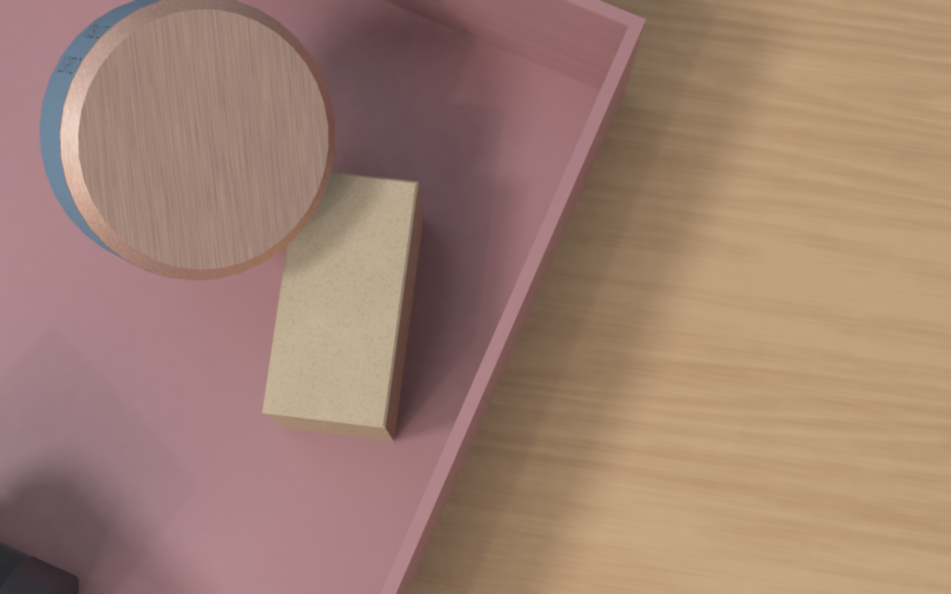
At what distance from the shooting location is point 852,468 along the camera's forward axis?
557 mm

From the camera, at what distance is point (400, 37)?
582 millimetres

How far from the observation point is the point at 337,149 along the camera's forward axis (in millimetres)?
575

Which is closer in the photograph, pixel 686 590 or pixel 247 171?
pixel 247 171

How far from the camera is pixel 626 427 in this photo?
0.560 meters

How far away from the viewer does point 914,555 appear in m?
0.552

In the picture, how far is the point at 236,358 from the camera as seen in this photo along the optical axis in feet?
1.844

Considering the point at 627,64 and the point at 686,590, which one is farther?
the point at 686,590

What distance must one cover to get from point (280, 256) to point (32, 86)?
0.111 m

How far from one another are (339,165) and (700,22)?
5.57 inches

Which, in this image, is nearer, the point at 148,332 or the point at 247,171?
the point at 247,171

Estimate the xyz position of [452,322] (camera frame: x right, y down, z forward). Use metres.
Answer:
(-0.008, 0.009, 0.564)

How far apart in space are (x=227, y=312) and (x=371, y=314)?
2.94 inches

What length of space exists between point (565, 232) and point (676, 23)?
8.8cm

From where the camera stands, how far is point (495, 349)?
489 mm

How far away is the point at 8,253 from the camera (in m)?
0.569

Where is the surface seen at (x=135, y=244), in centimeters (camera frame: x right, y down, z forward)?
(-10.0, -1.5, 47.0)
